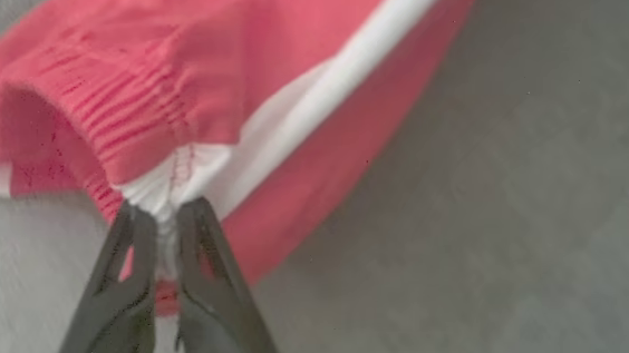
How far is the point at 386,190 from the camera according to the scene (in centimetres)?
17.4

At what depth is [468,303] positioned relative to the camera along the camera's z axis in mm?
154

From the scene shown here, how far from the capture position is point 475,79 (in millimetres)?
193

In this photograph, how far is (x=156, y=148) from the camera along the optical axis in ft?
0.332

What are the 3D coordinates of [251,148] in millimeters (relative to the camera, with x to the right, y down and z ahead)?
(-13, -6, 115)

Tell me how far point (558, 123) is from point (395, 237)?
5.9 centimetres

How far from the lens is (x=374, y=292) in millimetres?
158

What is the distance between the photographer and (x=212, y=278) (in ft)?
0.276

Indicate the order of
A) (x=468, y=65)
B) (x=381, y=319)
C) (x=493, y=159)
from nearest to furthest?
(x=381, y=319) < (x=493, y=159) < (x=468, y=65)

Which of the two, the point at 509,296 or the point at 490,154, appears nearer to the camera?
the point at 509,296

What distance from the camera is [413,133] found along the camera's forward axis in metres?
0.184

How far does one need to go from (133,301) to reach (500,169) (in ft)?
0.414

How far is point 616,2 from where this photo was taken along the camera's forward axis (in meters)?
0.202

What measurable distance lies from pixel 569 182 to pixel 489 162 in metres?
0.020

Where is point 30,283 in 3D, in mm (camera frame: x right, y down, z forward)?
(-96, 38, 172)

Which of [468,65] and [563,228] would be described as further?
[468,65]
